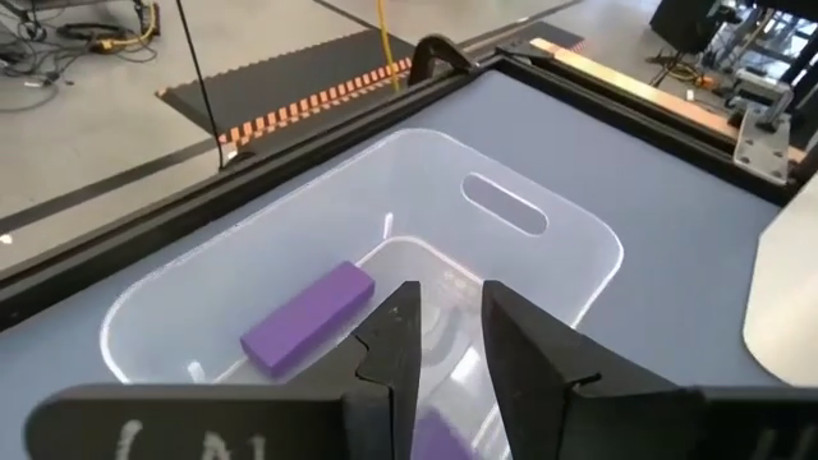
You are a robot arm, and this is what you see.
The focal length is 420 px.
> To point the jaws dead-on at the purple bar, how much should they move horizontally and vertically in the gripper's frame? Use cm. Leave out the unit. Use signs: + is right and down.
(-6.4, +5.8)
> How far is it, along the gripper's heading, from the fingertips to the purple bar? Use cm. Leave out the unit.
9.0
